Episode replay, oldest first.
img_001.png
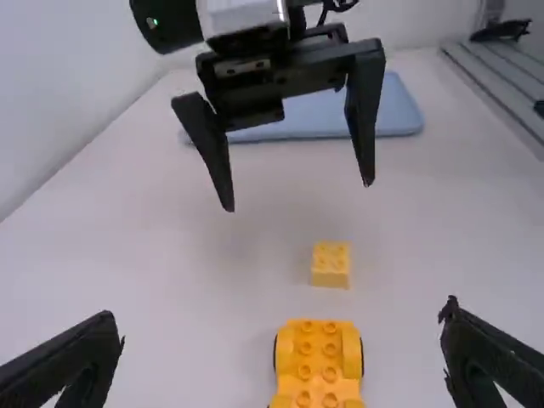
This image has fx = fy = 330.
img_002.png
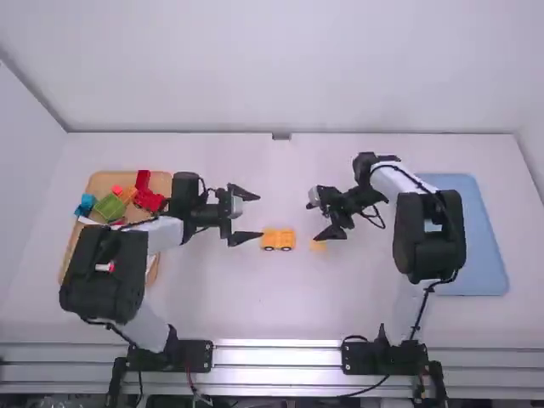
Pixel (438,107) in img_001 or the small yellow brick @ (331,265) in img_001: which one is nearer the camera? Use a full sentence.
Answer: In the comparison between pixel (438,107) in img_001 and the small yellow brick @ (331,265) in img_001, the closer to the camera is the small yellow brick @ (331,265) in img_001.
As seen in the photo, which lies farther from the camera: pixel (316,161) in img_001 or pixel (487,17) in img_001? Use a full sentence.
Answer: Given pixel (316,161) in img_001 and pixel (487,17) in img_001, the farther one from the lens is pixel (487,17) in img_001.
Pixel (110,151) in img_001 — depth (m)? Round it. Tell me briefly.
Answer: The depth of pixel (110,151) in img_001 is 0.54 m.
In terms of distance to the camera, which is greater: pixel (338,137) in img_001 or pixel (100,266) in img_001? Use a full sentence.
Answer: Comparing pixel (100,266) in img_001 and pixel (338,137) in img_001, the more distant object is pixel (338,137) in img_001.
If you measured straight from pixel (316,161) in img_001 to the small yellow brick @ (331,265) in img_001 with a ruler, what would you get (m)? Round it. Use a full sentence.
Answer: Going straight from pixel (316,161) in img_001 to the small yellow brick @ (331,265) in img_001 covers 0.20 m.
